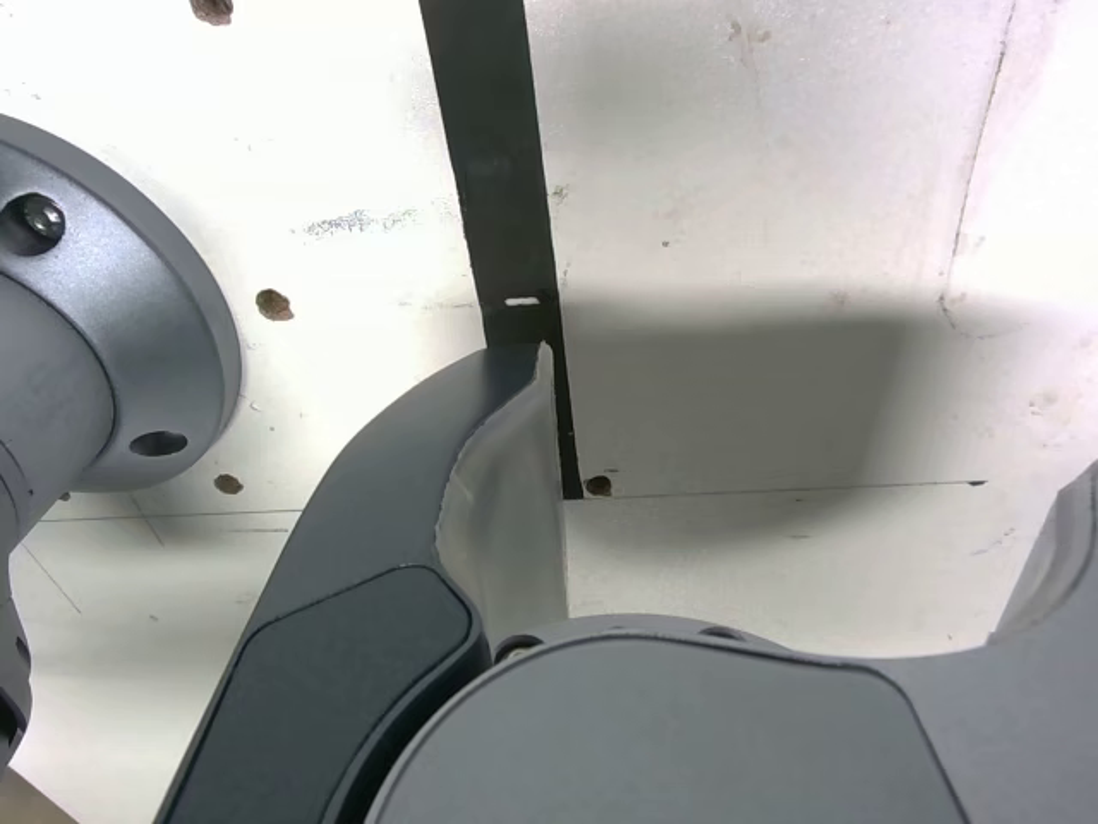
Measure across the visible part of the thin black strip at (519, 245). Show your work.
Actual span ≈ 2.0 cm
Edges: (468, 255), (551, 240)
Span in the image = √((551 - 468)² + (255 - 240)²) = 84 px
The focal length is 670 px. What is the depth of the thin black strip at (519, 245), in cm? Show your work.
Distance from the camera = focal length · actual span / span in the image = 670 · 2.0 / 84 = 16.0 cm
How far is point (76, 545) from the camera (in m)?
0.23
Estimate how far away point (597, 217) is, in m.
0.15
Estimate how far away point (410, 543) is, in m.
0.08
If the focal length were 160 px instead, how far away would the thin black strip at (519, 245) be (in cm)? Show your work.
Distance from the camera = focal length · actual span / span in the image = 160 · 2.0 / 84 = 3.8 cm
